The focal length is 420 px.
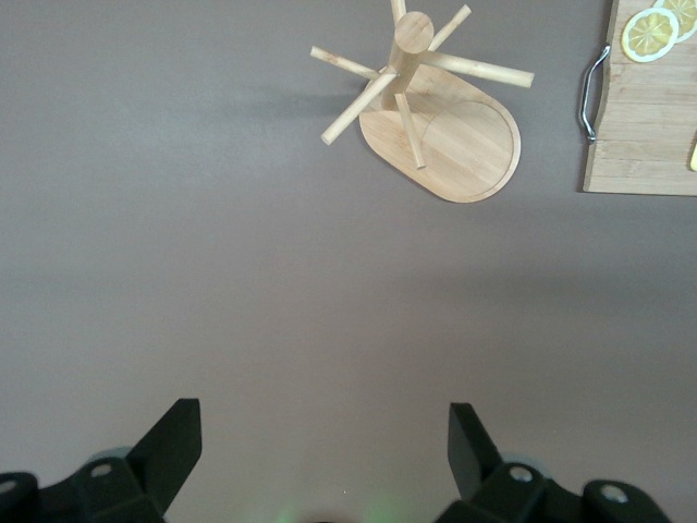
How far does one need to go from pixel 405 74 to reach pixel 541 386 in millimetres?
508

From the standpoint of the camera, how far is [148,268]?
60.6 centimetres

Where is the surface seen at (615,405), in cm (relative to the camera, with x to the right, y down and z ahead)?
(39.9, 21.1, 63.2)

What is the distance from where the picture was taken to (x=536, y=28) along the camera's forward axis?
1.698 ft

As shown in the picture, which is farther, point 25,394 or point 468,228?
point 25,394

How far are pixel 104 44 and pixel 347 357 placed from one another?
533mm

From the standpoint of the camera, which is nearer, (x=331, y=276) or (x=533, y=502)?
(x=533, y=502)

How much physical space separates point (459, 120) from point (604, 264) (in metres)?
0.286

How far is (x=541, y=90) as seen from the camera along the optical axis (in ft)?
1.751

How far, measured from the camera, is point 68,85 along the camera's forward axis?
0.551 metres

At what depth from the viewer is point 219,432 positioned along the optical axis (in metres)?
0.666

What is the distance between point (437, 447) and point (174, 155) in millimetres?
579

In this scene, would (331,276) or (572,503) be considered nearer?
(572,503)

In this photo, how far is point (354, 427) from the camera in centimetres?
65.6

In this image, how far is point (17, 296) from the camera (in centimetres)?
62.3

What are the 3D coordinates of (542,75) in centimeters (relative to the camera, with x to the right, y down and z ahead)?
(24.2, -24.1, 53.0)

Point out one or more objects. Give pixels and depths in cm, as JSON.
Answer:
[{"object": "rack", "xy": [457, 141], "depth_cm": 54.4}]

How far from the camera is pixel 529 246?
1.904 feet
